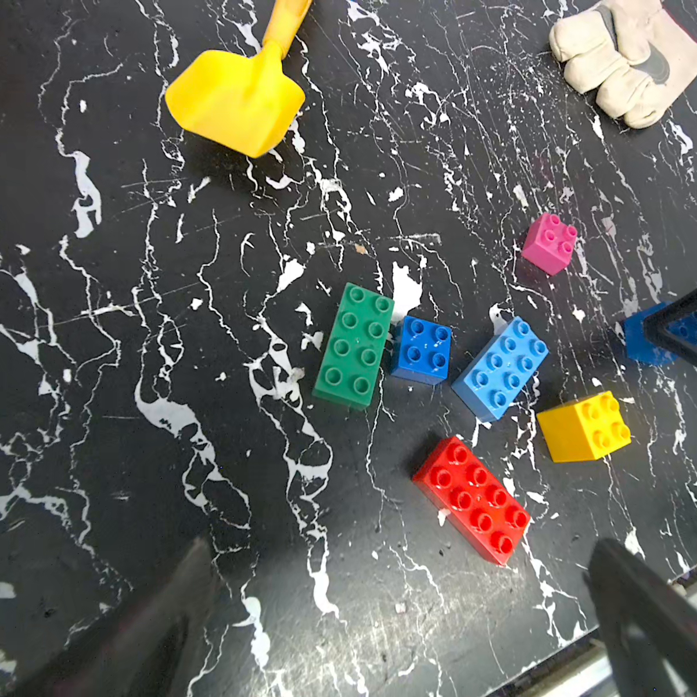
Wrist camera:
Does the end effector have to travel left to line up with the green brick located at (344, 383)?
yes
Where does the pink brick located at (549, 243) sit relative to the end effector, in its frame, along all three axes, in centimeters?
10.9 cm to the right; 1.9 cm up; 22.6 cm forward
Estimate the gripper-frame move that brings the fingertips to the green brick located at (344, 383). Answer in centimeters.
3.2 cm to the left; 2.7 cm down; 11.8 cm forward
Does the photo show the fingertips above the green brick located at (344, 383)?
no
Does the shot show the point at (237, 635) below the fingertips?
yes
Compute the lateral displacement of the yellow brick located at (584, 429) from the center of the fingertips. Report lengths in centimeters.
10.9 cm to the right
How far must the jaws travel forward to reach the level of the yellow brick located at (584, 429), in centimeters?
approximately 12.3 cm
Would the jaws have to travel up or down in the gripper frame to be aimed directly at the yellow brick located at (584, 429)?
down
